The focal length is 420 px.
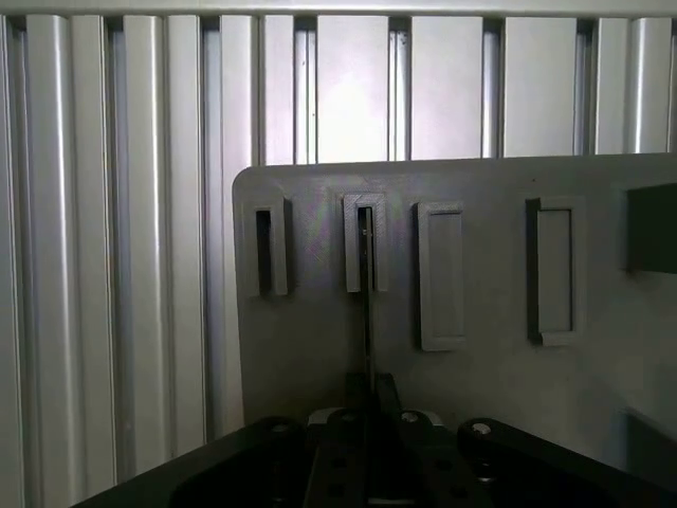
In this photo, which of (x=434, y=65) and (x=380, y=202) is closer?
(x=380, y=202)

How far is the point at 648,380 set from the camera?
0.173m

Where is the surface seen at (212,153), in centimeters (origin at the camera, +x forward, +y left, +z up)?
(17.7, 5.4, 4.5)

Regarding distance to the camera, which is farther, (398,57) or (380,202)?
(398,57)

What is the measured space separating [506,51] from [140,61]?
154 millimetres

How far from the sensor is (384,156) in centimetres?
17.5

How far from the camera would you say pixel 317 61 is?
174 millimetres

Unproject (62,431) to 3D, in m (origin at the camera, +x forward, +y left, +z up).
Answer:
(0.179, 0.120, -0.075)

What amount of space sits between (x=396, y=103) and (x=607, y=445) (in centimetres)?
17.0

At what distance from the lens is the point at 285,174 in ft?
0.554

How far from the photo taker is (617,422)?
173 mm

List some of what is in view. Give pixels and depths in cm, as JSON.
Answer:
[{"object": "gray holder plate", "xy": [308, 361], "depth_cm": 17.2}, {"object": "bench", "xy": [117, 234], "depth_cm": 17.9}]

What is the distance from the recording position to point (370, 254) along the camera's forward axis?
149 mm

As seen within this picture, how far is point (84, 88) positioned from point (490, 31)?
0.574 feet

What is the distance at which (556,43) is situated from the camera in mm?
174

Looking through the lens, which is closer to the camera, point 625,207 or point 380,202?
point 380,202

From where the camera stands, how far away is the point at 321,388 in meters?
0.172

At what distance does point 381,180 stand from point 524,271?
6.9cm
